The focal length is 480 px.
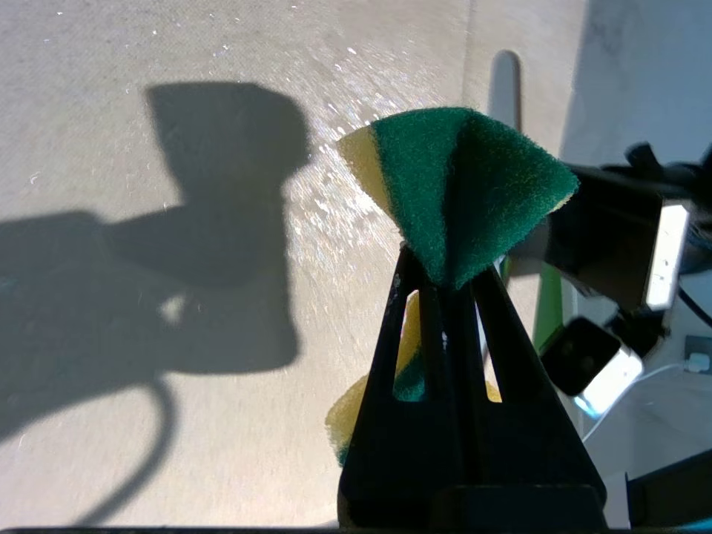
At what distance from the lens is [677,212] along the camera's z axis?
0.17 metres

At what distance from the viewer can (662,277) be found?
0.598 ft

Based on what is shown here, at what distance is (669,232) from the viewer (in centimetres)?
17.7

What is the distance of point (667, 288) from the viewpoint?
18.5 centimetres

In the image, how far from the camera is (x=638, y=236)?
0.605ft

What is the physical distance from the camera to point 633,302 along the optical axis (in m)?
0.19

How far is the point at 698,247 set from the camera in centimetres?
20.9

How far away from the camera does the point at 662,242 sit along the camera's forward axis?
177mm
